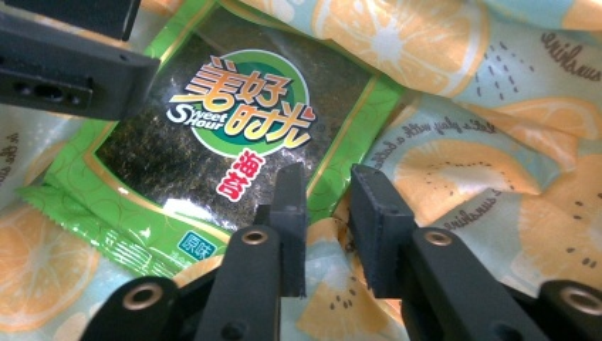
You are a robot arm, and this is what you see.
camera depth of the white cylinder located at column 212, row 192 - Not in frame.
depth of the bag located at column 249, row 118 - 126 mm.
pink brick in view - No.
